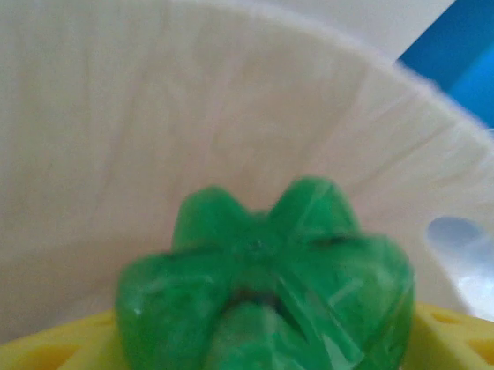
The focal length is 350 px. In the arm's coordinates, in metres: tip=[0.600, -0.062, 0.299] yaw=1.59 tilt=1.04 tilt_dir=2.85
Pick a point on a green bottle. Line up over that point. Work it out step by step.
Green bottle: at (268, 290)
Going straight down, the gripper lands at: (274, 320)
Offset right in the image ≈ -0.012 m
Offset up in the image ≈ 0.002 m
Image right, in the arm's axes = (cos(yaw), sin(yaw)) = (cos(1.59), sin(1.59)) = (-0.019, 1.000)
Image up, in the arm's axes = (-sin(yaw), cos(yaw)) = (-1.000, -0.019)
Move = offset right * image right + offset up * image up = -0.012 * (-0.019, 1.000) + 0.002 * (-1.000, -0.019) = (-0.002, -0.012) m
New position = tip + move = (0.600, -0.062) + (-0.002, -0.012) = (0.598, -0.074) m
Distance to move = sqrt((-0.002)^2 + (-0.012)^2) = 0.012 m
Lined up to begin with (within 0.02 m)? 0.012 < 0.02, so yes
